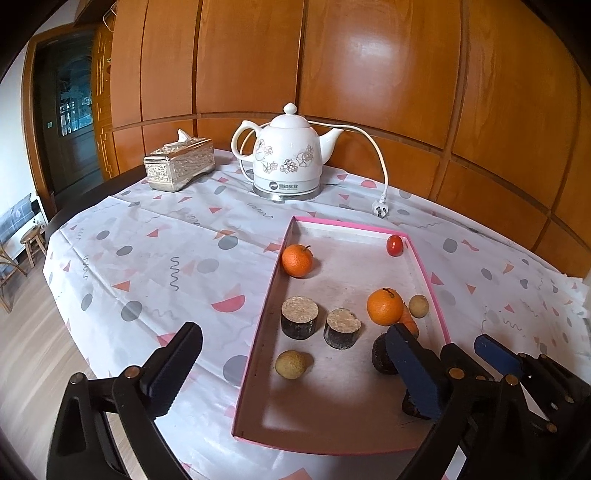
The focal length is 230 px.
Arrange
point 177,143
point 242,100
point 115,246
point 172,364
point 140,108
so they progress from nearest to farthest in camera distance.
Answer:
point 172,364 < point 115,246 < point 177,143 < point 242,100 < point 140,108

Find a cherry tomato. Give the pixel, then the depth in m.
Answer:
[394,244], 0.310 m

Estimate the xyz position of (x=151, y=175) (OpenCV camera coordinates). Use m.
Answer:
(-0.356, -0.205, 0.463)

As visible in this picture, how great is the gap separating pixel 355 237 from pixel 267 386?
0.811 feet

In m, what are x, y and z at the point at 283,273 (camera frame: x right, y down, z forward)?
(-0.011, 0.019, 0.268)

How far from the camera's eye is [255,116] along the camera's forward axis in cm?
54.3

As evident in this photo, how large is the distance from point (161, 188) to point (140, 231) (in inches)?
7.58

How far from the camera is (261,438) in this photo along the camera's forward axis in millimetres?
131

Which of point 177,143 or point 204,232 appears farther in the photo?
point 177,143

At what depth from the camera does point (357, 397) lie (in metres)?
0.162

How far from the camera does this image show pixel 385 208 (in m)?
0.413

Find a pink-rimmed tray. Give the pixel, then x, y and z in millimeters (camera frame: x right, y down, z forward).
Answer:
(259, 343), at (-30, 75, 187)

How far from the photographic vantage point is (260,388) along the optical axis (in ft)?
0.541

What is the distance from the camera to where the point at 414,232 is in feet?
1.220

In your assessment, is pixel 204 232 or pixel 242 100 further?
pixel 242 100

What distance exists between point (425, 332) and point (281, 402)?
0.562 feet

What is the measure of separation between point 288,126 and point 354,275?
0.988 feet

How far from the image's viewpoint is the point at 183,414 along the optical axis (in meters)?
0.139

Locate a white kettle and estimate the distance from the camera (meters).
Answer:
(286,159), 0.391 meters

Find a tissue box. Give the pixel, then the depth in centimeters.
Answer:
[179, 164], 45.2 centimeters

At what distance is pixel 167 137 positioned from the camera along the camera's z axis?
69.3cm
